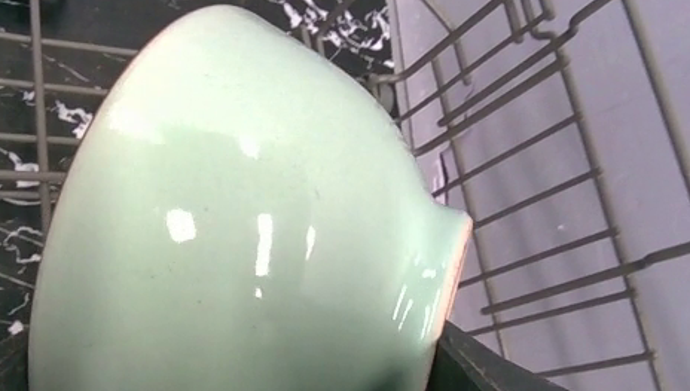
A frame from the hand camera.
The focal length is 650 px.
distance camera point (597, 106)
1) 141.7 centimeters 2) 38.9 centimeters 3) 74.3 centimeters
2) 38.9 centimeters
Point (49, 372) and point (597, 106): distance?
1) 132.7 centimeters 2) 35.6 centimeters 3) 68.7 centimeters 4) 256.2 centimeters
2) 35.6 centimeters
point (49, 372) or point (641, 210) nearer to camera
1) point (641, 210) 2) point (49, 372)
2) point (49, 372)
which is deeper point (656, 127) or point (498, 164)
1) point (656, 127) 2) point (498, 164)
2) point (498, 164)
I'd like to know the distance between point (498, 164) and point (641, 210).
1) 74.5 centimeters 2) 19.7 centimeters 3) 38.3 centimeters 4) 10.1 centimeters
4) 10.1 centimeters
